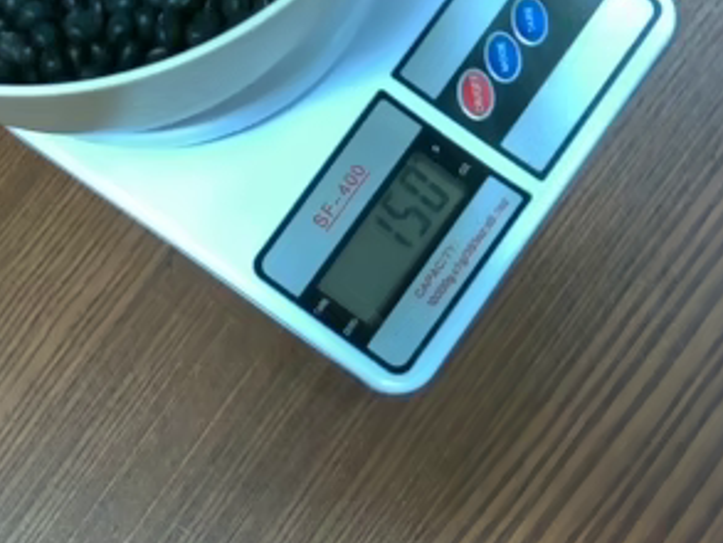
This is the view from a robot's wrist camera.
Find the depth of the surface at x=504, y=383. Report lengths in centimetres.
25.8

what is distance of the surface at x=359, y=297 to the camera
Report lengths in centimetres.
24.0

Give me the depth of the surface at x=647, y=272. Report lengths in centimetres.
26.9

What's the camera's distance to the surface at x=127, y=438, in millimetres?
245

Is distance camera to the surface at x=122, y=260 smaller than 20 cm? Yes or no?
No.

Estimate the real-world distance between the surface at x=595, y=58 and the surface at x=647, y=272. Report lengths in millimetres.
68

